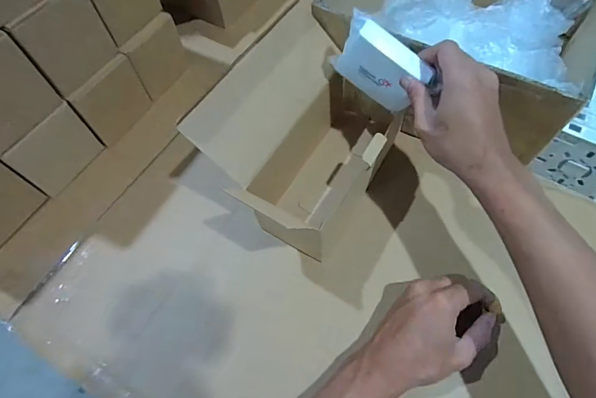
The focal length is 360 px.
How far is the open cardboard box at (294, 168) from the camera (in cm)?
42.5
